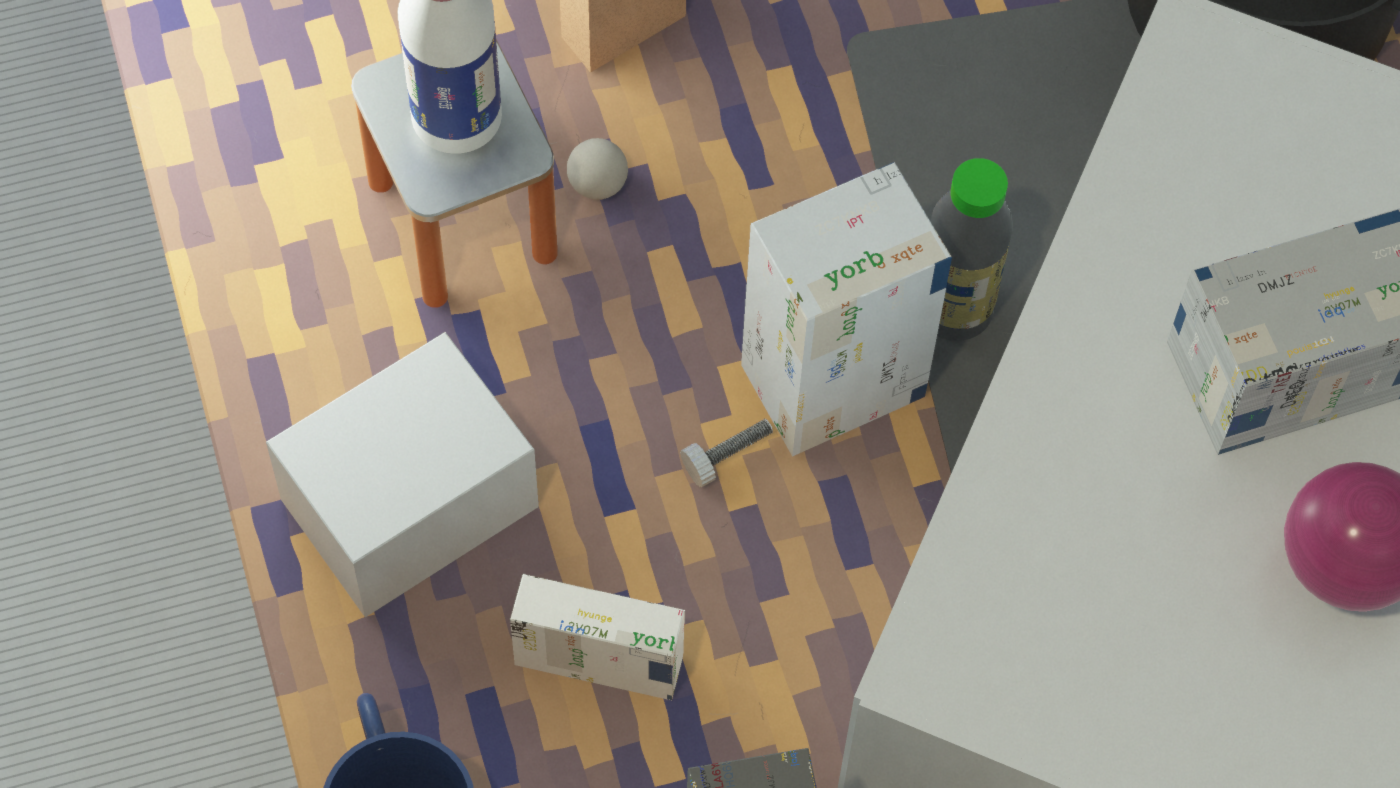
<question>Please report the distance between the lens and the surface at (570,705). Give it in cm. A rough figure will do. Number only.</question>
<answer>169</answer>
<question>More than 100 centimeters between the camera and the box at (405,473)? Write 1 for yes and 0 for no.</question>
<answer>1</answer>
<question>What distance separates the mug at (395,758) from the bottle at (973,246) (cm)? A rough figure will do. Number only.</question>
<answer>42</answer>
